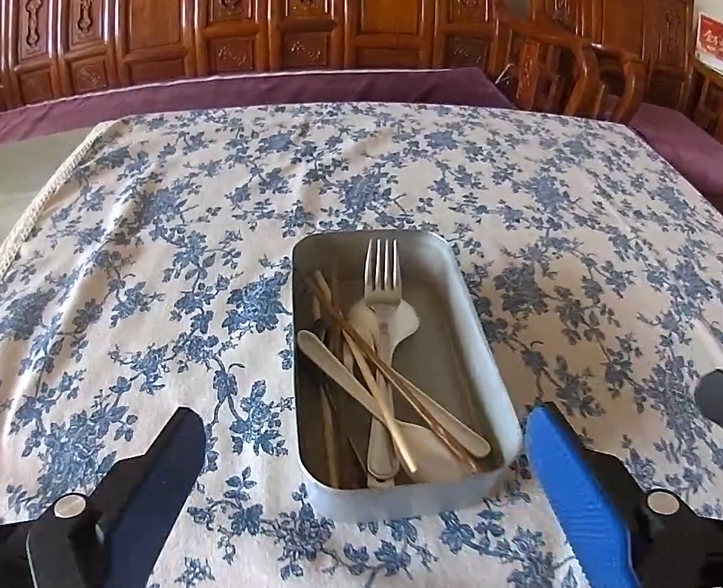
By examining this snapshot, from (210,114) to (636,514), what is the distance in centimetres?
75.4

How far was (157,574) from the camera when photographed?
0.691ft

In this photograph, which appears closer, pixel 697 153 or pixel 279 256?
pixel 279 256

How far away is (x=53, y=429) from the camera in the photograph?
10.69 inches

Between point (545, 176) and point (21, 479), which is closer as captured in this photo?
point (21, 479)

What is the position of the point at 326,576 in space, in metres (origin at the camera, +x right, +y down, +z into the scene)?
(-0.020, 0.157, 0.219)

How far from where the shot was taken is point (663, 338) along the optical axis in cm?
36.0

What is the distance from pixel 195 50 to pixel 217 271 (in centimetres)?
110.5

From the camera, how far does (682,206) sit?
54.8 cm

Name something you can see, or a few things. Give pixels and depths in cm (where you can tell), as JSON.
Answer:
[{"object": "metal tray", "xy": [456, 303]}, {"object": "fork", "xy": [381, 277], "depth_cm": 34.5}, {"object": "white spoon", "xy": [405, 322], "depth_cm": 34.0}, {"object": "floral tablecloth", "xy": [145, 303], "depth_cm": 37.0}]

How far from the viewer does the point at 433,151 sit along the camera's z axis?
0.596 m

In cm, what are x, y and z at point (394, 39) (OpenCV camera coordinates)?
(9.5, -75.6, 120.6)

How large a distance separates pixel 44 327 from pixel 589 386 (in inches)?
18.41

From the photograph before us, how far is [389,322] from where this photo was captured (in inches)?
13.00

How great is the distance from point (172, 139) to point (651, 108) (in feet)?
4.768

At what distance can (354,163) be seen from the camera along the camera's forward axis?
0.556 metres

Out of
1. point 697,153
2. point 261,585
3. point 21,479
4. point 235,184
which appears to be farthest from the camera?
point 697,153

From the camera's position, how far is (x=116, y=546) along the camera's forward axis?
6.7 centimetres
